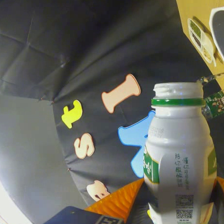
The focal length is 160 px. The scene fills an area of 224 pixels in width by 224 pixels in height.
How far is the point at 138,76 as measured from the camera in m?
0.92

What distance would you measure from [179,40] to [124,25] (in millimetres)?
368

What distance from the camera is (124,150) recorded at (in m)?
0.92

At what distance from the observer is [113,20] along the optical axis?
86.6 cm

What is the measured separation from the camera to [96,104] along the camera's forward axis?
3.591 ft

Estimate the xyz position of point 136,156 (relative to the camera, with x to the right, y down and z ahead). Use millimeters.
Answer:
(126, 285, 865)

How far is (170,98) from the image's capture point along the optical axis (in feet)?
0.32

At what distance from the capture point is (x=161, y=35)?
832 millimetres

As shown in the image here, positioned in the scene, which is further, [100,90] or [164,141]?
[100,90]

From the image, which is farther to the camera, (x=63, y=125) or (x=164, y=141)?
(x=63, y=125)

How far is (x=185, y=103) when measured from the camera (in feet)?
0.30

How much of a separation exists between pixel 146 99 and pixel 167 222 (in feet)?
2.67

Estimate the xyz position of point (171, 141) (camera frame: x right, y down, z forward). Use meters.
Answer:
(0.038, 0.022, 0.094)

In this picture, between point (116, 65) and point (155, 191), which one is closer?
point (155, 191)

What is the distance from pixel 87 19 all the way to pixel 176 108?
1022 mm

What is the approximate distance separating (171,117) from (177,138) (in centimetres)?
1.6

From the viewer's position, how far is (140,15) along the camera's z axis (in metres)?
0.81

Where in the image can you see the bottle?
(178,154)
